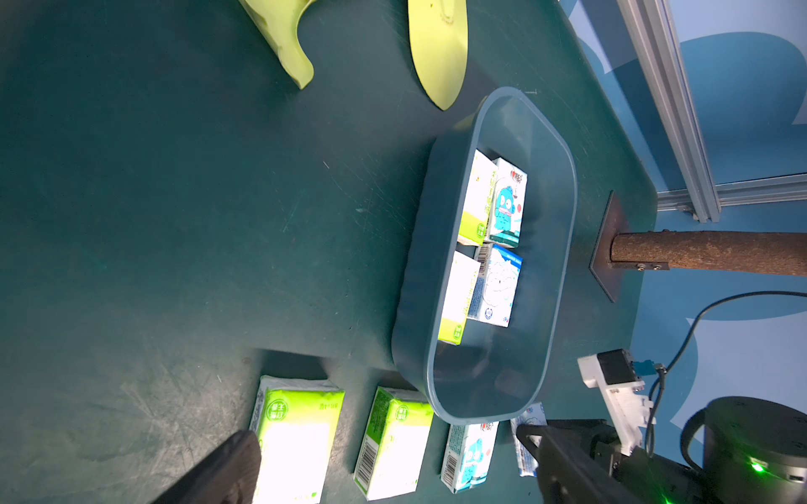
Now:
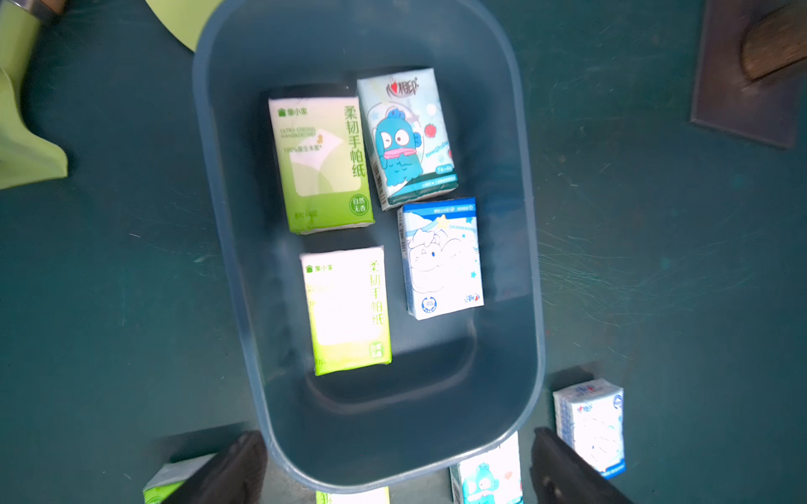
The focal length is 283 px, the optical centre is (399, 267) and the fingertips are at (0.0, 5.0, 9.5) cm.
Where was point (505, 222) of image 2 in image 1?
[531, 281]
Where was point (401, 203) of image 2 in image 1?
[493, 241]
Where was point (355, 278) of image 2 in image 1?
[467, 278]
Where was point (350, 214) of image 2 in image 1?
[476, 234]
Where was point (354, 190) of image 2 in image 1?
[482, 221]
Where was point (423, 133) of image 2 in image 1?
[516, 207]
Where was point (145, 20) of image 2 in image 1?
[397, 30]
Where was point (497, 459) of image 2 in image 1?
[486, 438]
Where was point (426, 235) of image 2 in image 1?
[500, 268]
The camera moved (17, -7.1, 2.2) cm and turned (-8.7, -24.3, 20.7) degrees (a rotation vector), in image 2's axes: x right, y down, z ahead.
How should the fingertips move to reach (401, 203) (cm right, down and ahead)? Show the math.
Same point in image 1: (493, 241)
Lens distortion: small
With the camera's turn undone = (493, 241) rotated by (8.7, 24.3, -20.7) degrees = (633, 114)
Shift in x = 633 − 401 = 232 px
Pixels from centre = 633 − 399 = 234 px
Depth = (focal length × move right − pixels from centre × move ahead) ÷ shift = (283 × 17 − 234 × 2.2) ÷ 232 = (4811 − 514.8) ÷ 232 = 4296.2 ÷ 232 = 18.5 cm
Right of the camera ≈ 0.2 cm
Down from the camera ≈ -3.9 cm
Offset = (right, down, depth) − fingertips = (0.2, -3.9, 18.5) − (0.0, 5.0, 9.5) = (0.2, -8.9, 9.0) cm
Between the fingers? no
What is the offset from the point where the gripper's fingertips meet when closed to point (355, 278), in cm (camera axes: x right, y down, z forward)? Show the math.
Same point in image 1: (467, 278)
Lens distortion: small
With the camera's turn undone = (467, 278) rotated by (8.7, 24.3, -20.7) degrees = (608, 176)
Shift in x = 608 − 355 = 253 px
Pixels from centre = 608 − 399 = 209 px
Depth = (focal length × move right − pixels from centre × move ahead) ÷ shift = (283 × 17 − 209 × 2.2) ÷ 253 = (4811 − 459.8) ÷ 253 = 4351.2 ÷ 253 = 17.2 cm
Right of the camera = (x − centre x) × depth ÷ focal length = (355 − 399) × 17.2 ÷ 283 = -2.7 cm
Down from the camera = (y − centre y) × depth ÷ focal length = (278 − 267) × 17.2 ÷ 283 = 0.7 cm
Offset = (right, down, depth) − fingertips = (-2.7, 0.7, 17.2) − (0.0, 5.0, 9.5) = (-2.7, -4.3, 7.7) cm
Between the fingers? no
